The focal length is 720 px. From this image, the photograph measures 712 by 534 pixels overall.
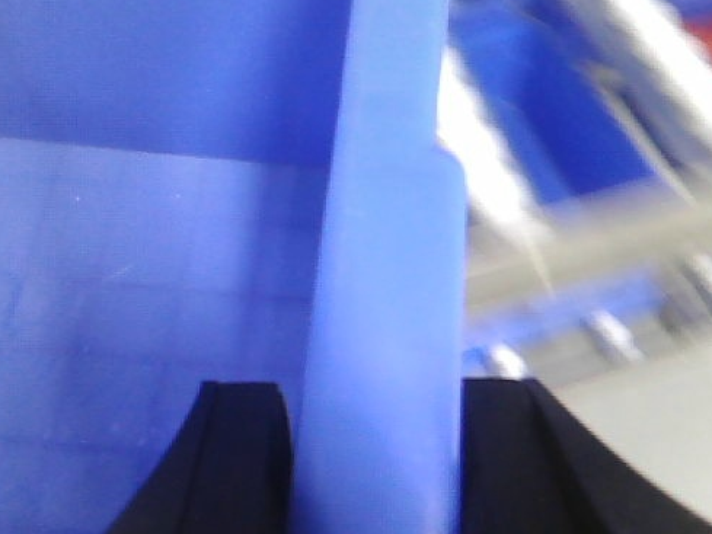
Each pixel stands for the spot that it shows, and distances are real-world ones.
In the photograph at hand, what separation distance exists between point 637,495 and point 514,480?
15 mm

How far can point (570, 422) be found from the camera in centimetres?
9.7

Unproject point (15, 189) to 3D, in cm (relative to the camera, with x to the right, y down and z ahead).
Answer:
(-14.9, -3.4, 31.5)

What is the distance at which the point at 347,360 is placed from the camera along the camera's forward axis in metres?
0.108

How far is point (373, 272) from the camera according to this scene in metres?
0.113

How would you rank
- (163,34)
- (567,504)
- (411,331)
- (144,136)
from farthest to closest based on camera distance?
1. (144,136)
2. (163,34)
3. (411,331)
4. (567,504)

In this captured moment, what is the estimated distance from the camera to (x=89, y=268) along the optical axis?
287mm

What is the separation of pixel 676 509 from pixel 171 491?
5.7 cm

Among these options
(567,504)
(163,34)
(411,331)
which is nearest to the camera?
(567,504)

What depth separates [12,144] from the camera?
32.6cm

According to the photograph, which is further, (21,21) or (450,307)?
(21,21)

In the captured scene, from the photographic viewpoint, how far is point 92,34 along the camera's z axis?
0.239 metres

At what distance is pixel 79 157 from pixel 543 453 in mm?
273

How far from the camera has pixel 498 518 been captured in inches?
3.31

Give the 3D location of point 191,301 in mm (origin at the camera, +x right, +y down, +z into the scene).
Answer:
(-66, 14, 291)

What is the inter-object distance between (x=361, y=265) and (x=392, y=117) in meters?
0.025

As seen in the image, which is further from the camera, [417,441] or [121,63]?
[121,63]

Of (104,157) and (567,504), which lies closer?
(567,504)

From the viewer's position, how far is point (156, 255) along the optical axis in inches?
11.41

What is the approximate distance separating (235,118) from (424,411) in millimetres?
190

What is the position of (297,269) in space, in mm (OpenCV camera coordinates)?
(-25, 1, 313)

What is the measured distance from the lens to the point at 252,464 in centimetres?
9.3

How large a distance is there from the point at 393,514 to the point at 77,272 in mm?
225
